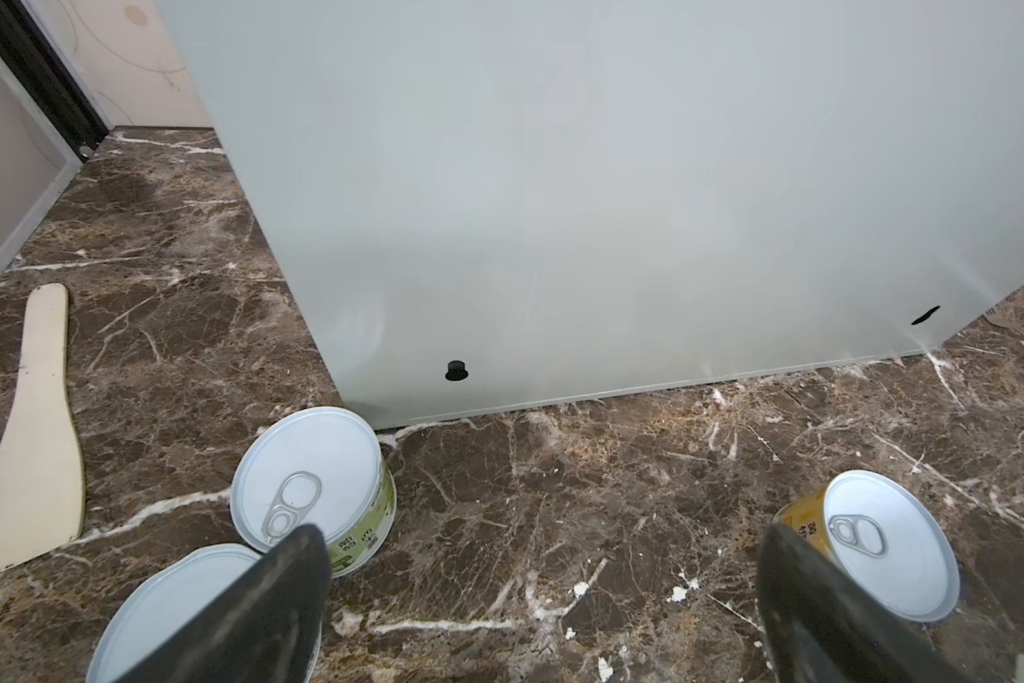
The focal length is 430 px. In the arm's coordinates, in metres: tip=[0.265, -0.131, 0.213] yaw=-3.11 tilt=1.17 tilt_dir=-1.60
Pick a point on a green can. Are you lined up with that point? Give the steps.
Green can: pixel (315, 482)
Spot straight below the gripper: (488, 646)
Gap right in the image ~ -0.100 m
Gap up in the image ~ 0.063 m
Image right, in the arm's axes = (cos(yaw), sin(yaw)) = (cos(-3.11), sin(-3.11)) = (-1.000, -0.032)
Image up, in the arm's axes = (-sin(yaw), cos(yaw)) = (0.032, -1.000)
Move = gap right * image right + gap up * image up = -0.100 * (-1.000, -0.032) + 0.063 * (0.032, -1.000) = (0.102, -0.060) m
New position = tip + move = (0.265, -0.131) + (0.102, -0.060) = (0.367, -0.191) m
Length of the move = sqrt(0.102**2 + (-0.060)**2) = 0.118 m
Lined up (within 0.02 m)? 0.118 >= 0.02, so no
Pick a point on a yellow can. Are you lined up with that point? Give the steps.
Yellow can: pixel (884, 542)
Spot straight below the gripper: (488, 646)
Gap right in the image ~ 0.223 m
Gap up in the image ~ 0.040 m
Image right, in the arm's axes = (cos(yaw), sin(yaw)) = (cos(-3.11), sin(-3.11)) = (-1.000, -0.032)
Image up, in the arm's axes = (-sin(yaw), cos(yaw)) = (0.032, -1.000)
Move = gap right * image right + gap up * image up = 0.223 * (-1.000, -0.032) + 0.040 * (0.032, -1.000) = (-0.222, -0.047) m
New position = tip + move = (0.265, -0.131) + (-0.222, -0.047) = (0.043, -0.178) m
Length of the move = sqrt((-0.222)**2 + (-0.047)**2) = 0.227 m
Lined up (within 0.02 m)? 0.227 >= 0.02, so no
